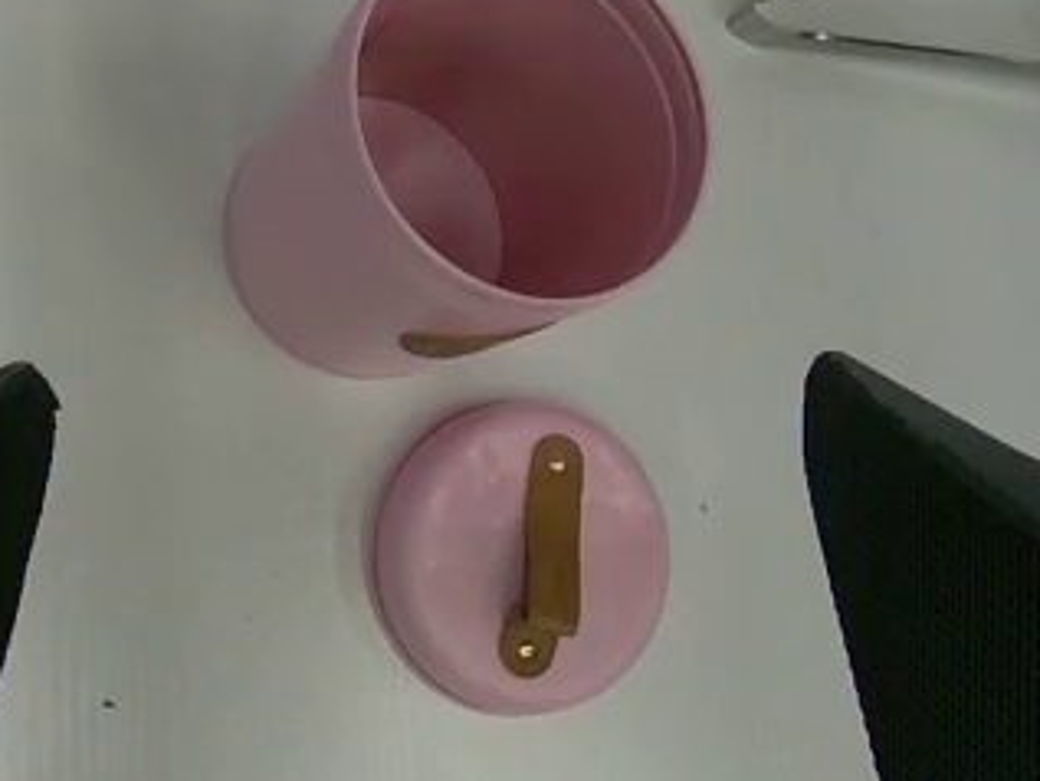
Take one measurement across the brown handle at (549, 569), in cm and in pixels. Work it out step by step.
Real span ≈ 8.2 cm
Edges: (533, 679), (570, 439)
Span in the image = sqrt((570 - 533)^2 + (679 - 439)^2) = 243 px
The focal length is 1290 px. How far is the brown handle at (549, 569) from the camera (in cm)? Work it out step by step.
Depth = focal length * real span / span in the image = 1290 * 8.2 / 243 = 43.5 cm
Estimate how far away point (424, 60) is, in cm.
44.3
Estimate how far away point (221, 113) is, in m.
0.468
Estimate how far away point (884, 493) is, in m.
0.121
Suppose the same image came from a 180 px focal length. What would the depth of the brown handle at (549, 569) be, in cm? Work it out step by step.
Depth = focal length * real span / span in the image = 180 * 8.2 / 243 = 6.1 cm
